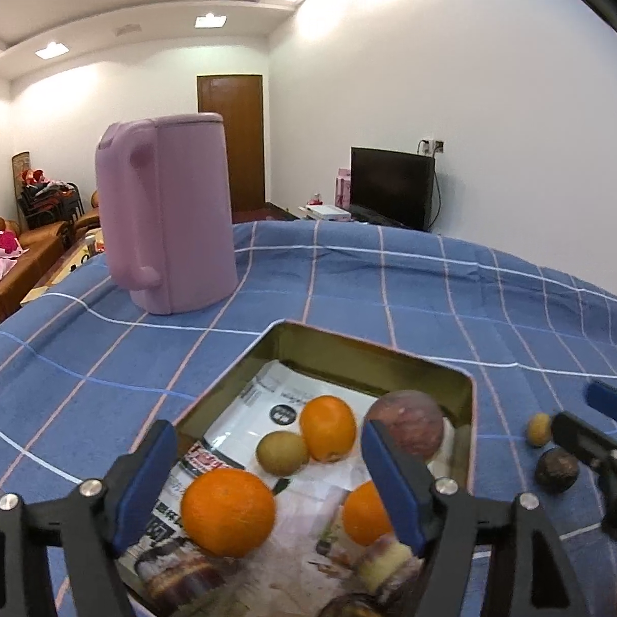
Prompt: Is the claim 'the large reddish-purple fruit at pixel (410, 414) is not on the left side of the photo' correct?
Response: yes

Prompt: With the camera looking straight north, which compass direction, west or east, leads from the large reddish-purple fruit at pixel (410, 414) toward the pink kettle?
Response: west

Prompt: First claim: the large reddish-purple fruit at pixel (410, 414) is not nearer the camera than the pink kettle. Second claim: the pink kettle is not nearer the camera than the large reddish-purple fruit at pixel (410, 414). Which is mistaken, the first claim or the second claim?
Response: the first claim

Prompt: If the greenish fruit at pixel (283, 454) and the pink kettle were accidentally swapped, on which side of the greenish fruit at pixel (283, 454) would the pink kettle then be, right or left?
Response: right

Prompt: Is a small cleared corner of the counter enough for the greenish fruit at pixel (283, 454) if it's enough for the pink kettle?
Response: yes

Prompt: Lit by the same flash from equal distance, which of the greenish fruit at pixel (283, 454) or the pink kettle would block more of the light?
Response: the pink kettle

